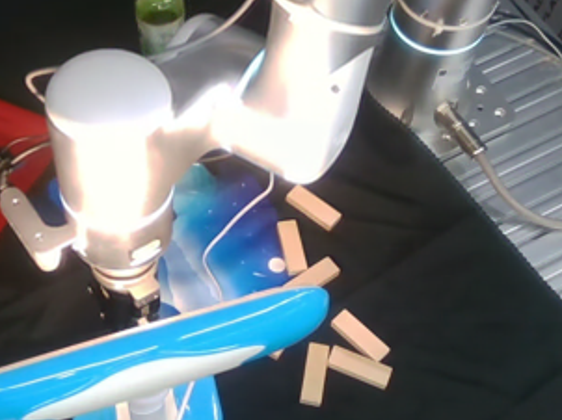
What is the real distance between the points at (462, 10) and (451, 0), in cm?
2.1
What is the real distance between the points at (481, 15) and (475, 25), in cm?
1.5
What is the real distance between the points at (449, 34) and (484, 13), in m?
0.047
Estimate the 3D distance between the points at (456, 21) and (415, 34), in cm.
5.6
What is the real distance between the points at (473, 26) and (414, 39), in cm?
7.4
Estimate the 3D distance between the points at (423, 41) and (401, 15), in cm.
4.3
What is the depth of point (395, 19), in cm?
109.8
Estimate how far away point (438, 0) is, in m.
1.018
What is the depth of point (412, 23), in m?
1.068
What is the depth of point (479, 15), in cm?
104.1
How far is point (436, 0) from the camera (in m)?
1.019
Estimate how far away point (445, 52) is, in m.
1.087
